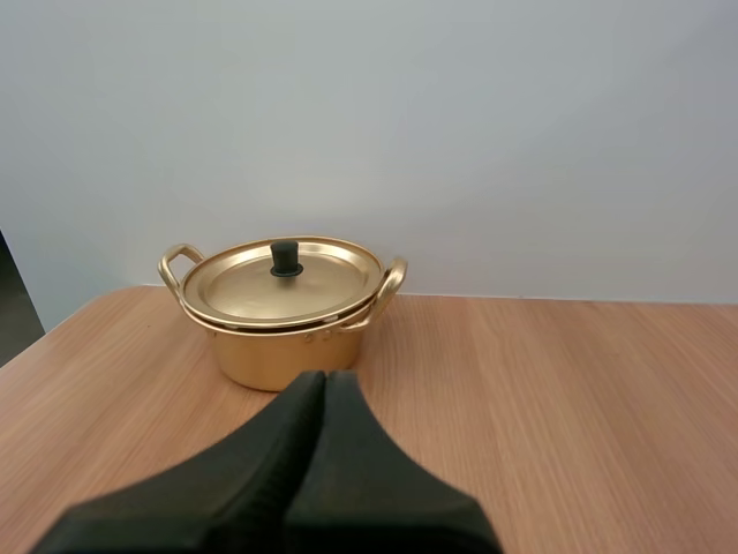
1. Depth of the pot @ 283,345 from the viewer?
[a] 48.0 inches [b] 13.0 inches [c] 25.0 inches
[b]
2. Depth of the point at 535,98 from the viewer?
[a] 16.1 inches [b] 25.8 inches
[a]
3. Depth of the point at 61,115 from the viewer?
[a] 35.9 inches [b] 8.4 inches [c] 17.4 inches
[c]
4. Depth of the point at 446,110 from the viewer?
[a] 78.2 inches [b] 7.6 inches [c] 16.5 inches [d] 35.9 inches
[c]
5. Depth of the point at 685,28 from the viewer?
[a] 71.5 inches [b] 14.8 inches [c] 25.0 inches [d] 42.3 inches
[b]
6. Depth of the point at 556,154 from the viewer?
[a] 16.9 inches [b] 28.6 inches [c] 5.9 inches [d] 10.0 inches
[a]
